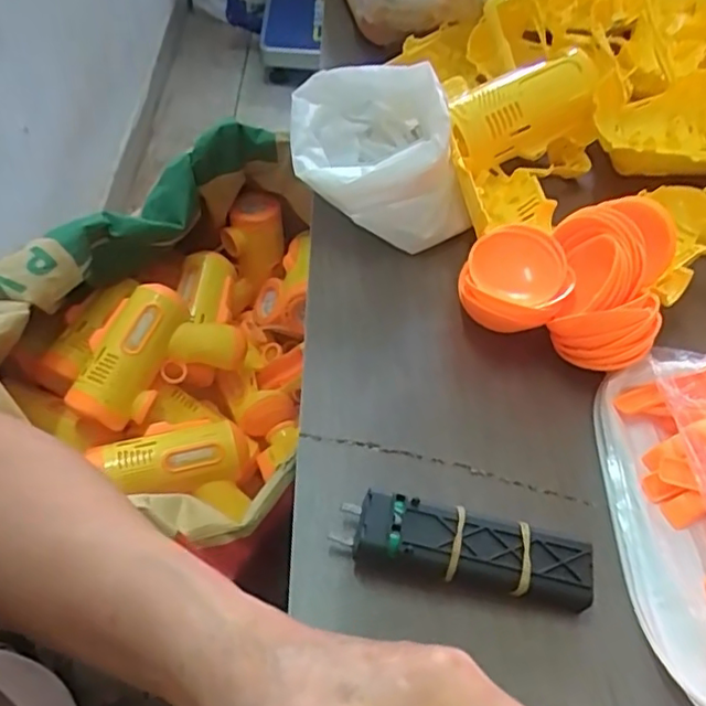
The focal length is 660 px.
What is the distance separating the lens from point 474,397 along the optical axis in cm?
38.0

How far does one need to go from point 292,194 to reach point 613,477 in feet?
1.556

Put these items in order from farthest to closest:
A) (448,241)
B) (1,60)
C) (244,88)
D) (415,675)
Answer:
(244,88)
(1,60)
(448,241)
(415,675)

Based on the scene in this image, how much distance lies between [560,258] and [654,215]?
0.058 metres

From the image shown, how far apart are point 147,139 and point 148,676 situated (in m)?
1.597

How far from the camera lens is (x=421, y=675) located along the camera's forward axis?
19.2 cm

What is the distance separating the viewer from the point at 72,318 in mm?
657

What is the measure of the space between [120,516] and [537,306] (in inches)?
9.57

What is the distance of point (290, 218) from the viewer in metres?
0.726

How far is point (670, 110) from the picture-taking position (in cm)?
47.9

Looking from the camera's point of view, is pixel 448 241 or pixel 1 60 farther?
pixel 1 60

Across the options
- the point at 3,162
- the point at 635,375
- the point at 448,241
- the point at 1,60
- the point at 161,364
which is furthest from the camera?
the point at 3,162

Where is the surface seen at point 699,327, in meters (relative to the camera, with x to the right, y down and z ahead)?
(0.233, -0.017, 0.446)

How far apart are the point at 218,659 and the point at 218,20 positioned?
2069mm

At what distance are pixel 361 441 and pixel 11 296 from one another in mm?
370

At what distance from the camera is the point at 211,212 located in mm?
682

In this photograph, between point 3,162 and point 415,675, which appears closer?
point 415,675

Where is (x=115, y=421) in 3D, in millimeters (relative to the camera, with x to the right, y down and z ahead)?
(-214, 62, 598)

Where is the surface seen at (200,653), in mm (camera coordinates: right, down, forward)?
(-47, 92, 202)

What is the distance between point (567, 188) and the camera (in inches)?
20.05

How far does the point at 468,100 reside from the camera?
18.34 inches

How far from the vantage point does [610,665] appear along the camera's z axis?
0.974ft

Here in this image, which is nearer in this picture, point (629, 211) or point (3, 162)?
point (629, 211)
